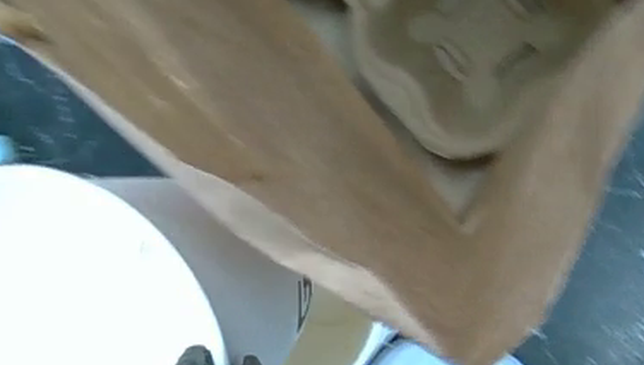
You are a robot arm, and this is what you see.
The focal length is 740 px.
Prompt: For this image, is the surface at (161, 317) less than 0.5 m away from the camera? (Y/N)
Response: Y.

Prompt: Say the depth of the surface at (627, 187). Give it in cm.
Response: 39.0 cm.

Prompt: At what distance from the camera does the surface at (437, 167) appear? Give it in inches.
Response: 15.5 in.

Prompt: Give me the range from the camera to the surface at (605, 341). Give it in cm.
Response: 38.8 cm.

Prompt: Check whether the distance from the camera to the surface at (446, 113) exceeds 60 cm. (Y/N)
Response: N.

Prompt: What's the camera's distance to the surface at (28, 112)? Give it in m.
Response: 0.455 m.

